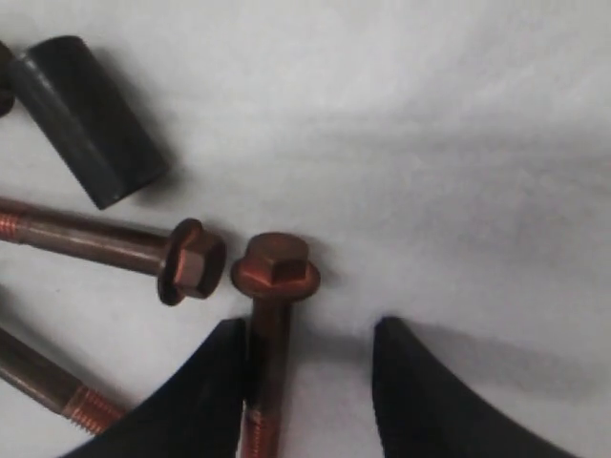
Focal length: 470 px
Prompt: Can you tell how far the sleeve at [86, 119] is from the camera? Tell me briefly.
Response: Depth: 3.7 inches.

Prompt: I want to know how far point [465, 215] is from the camera. Tell me briefly.
Response: Approximately 4.2 inches.

Prompt: point [79, 404] further than 4 inches from cam
Return a boolean.
Response: true

Prompt: In this picture, how far from the camera is point [343, 176]? Answer in a sentence.
Response: The depth is 4.2 inches.

Prompt: Could you estimate how far point [102, 20] is from the camera? Answer in a sentence.
Response: It's roughly 4.1 inches from the lens.

Prompt: Point [122, 60] — depth? Tell me briefly.
Response: 4.2 inches.

Prompt: Range to point [382, 373]? Tell me briefly.
Response: Estimated at 4.2 inches.

Prompt: Could you tell me how far apart the sleeve at [86, 119] and point [102, 20] really are? Tell me briefly.
Response: 1.0 inches or so.

